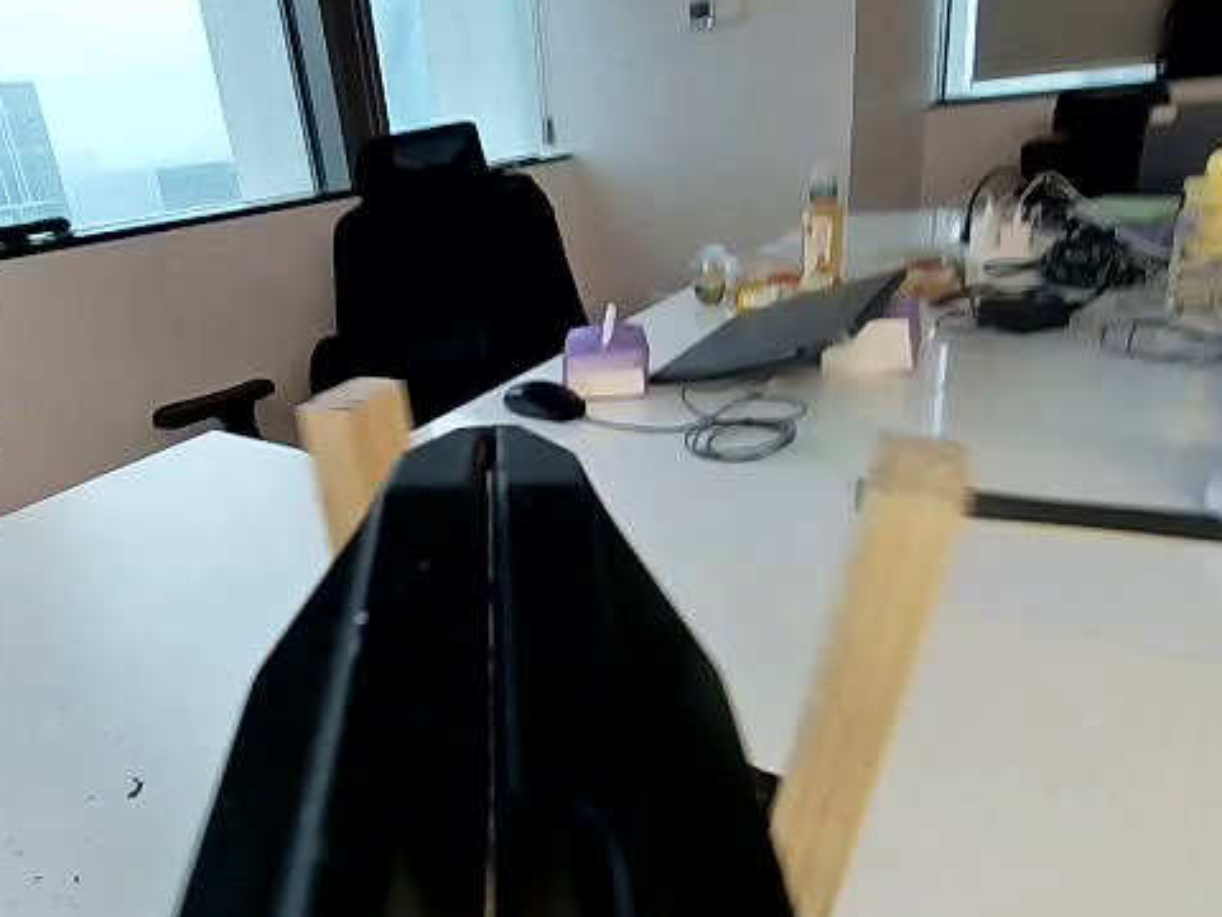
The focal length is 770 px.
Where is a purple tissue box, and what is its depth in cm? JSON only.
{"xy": [596, 370], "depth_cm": 89.4}
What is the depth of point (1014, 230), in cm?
119.5
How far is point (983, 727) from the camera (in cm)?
38.7
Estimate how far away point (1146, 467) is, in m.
0.61
